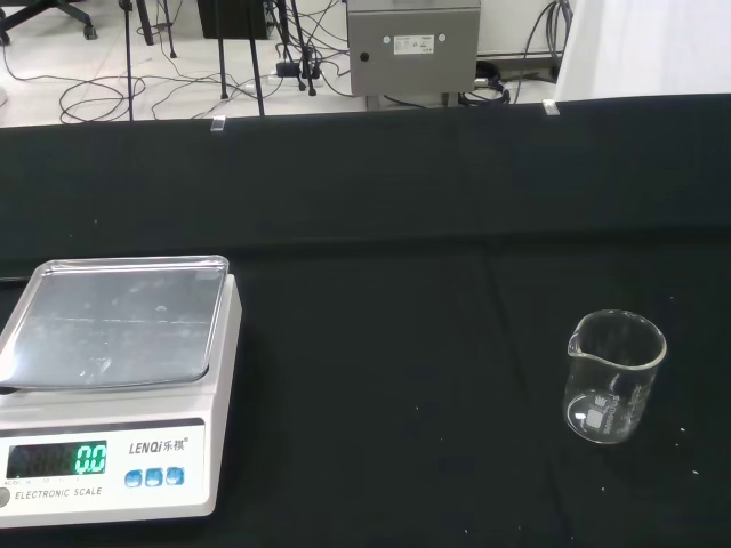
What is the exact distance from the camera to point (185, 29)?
3.00 meters

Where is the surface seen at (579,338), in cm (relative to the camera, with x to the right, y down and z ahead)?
(17.4, 5.3, 58.0)

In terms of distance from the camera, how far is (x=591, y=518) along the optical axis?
21.55 inches

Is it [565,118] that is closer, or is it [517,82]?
[565,118]

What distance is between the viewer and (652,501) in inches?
22.03

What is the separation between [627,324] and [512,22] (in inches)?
85.83

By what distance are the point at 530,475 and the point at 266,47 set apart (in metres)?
2.59

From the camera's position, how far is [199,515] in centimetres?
52.9

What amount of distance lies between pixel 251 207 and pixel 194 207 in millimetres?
70

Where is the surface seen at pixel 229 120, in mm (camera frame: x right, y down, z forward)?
(-205, -228, 1029)

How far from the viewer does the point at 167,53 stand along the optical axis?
9.159 ft

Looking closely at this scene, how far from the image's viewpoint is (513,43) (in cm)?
257.9

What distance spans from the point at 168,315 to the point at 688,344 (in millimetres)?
496

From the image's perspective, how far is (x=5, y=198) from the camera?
2.855 ft

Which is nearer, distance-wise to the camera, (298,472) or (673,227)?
(298,472)

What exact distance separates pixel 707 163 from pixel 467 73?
1473 millimetres

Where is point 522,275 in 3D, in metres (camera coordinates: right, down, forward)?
(0.169, 0.001, 0.766)

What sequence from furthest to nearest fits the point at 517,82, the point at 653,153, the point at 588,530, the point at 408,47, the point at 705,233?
the point at 517,82
the point at 408,47
the point at 653,153
the point at 705,233
the point at 588,530

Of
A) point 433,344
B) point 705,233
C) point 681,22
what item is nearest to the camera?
point 433,344

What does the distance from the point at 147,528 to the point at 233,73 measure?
2350mm

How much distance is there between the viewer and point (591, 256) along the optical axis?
2.605ft

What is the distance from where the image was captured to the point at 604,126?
3.360 feet

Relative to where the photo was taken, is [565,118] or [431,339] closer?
[431,339]
